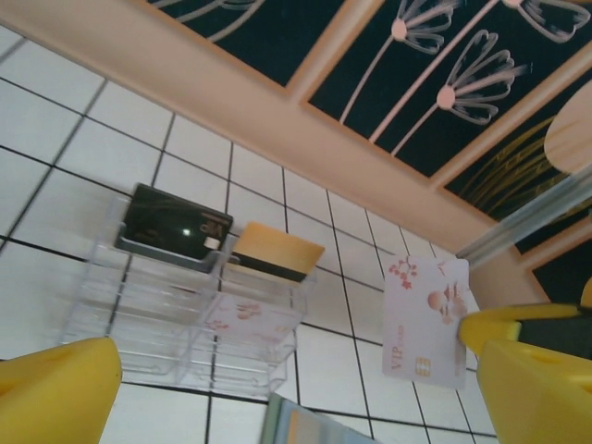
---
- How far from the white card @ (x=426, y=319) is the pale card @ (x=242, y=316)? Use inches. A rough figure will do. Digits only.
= 6
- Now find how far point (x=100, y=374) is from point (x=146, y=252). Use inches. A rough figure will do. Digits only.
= 9
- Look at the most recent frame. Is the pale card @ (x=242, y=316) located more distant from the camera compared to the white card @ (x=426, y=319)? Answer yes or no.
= Yes
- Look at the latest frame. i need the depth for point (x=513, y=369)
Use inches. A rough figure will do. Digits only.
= 3
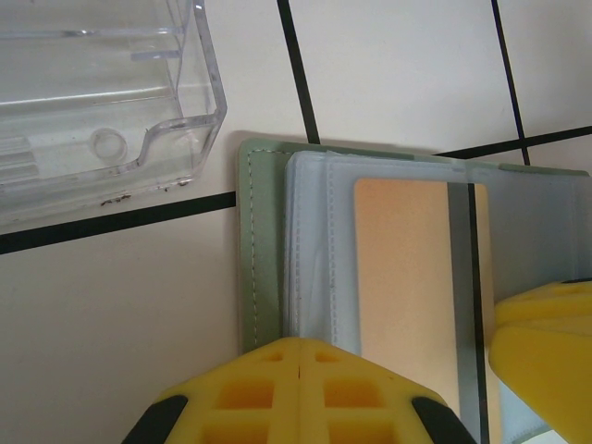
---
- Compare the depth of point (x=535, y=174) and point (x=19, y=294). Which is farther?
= point (x=535, y=174)
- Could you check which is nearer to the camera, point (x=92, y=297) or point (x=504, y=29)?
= point (x=92, y=297)
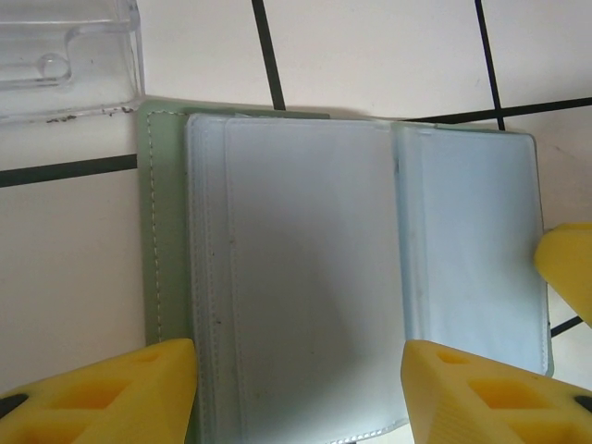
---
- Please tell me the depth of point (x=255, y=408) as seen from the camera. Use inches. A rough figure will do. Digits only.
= 4
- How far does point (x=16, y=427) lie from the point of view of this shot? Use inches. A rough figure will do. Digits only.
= 2
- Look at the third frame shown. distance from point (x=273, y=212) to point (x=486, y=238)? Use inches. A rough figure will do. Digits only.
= 3
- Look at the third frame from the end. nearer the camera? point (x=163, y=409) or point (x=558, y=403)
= point (x=558, y=403)
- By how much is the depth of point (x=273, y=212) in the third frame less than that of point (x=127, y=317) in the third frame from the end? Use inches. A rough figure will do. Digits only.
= 9
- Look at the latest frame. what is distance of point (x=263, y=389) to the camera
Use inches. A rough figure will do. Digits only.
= 4
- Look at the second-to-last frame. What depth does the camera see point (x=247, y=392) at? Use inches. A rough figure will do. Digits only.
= 3
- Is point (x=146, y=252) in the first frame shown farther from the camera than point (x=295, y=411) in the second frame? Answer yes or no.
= Yes
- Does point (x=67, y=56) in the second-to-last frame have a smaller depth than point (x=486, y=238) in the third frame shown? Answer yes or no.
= Yes
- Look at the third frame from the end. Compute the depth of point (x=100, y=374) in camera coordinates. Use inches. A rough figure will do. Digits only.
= 3
